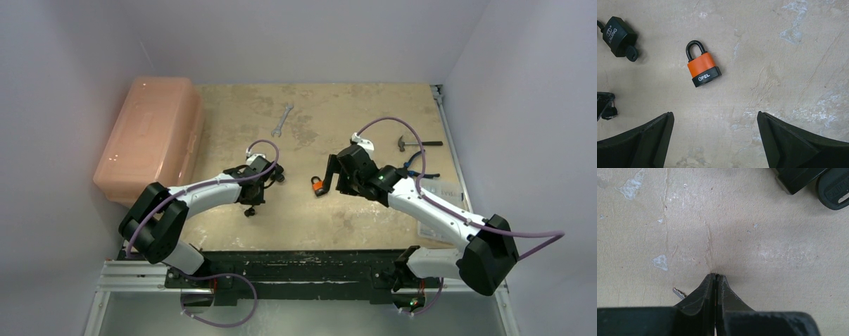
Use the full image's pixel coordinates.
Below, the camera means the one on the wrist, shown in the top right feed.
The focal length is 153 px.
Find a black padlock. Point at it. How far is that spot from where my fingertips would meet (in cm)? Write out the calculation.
Where the fingertips would meet: pixel (715, 113), depth ≈ 14.8 cm
Black padlock: pixel (617, 33), depth ≈ 26.1 cm
Ahead = object depth − fingertip depth = 26.1 − 14.8 = 11.3 cm
Right of the fingertips ≈ -17.2 cm
Down from the fingertips ≈ -11.7 cm
Straight-line distance = √(ahead² + right² + down²) = √(11.3² + (-17.2)² + (-11.7)²) = 23.7 cm
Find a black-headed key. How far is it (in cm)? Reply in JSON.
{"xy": [631, 53], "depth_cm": 27.0}
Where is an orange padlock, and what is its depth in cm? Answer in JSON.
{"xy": [702, 68], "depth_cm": 23.6}
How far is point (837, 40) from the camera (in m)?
0.201
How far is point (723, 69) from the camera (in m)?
0.250
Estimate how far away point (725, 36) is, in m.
0.240
